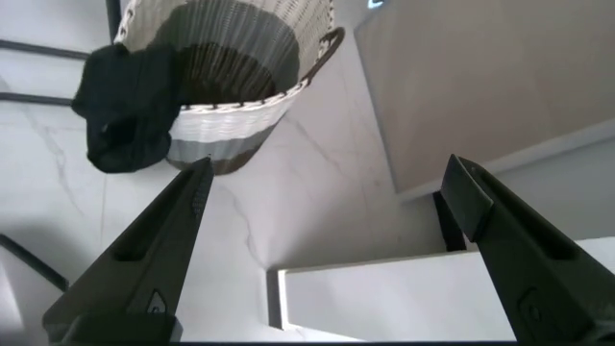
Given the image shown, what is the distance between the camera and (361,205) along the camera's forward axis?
1123mm

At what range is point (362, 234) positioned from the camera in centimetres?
109.1

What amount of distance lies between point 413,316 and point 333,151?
738mm

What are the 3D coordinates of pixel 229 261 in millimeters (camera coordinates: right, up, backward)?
(-209, -240, -857)

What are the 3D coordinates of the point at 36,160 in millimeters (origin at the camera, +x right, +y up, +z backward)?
(-628, 34, -718)

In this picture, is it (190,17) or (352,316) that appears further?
(190,17)

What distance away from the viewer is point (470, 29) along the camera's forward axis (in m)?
0.99

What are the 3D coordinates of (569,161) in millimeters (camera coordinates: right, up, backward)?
(692, 33, -804)

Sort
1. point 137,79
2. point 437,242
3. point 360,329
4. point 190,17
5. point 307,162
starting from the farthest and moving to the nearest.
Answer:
point 437,242 → point 307,162 → point 190,17 → point 360,329 → point 137,79

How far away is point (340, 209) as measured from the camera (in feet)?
3.53

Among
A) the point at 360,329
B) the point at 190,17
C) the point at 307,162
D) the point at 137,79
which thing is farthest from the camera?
the point at 307,162

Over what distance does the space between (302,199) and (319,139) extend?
0.780 ft

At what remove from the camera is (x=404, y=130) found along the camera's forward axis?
1180mm

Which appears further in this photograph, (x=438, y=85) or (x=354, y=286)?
(x=438, y=85)

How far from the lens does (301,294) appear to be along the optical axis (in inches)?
29.12

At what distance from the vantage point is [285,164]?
1.03m

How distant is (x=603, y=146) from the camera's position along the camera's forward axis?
75.3 cm

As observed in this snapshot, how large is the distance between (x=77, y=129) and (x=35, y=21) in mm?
316

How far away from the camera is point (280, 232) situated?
94.9 centimetres

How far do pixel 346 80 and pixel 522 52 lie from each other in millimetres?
604

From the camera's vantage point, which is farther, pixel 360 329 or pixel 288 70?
pixel 288 70

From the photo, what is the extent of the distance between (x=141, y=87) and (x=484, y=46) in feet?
3.21

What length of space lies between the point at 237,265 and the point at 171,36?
59.8cm
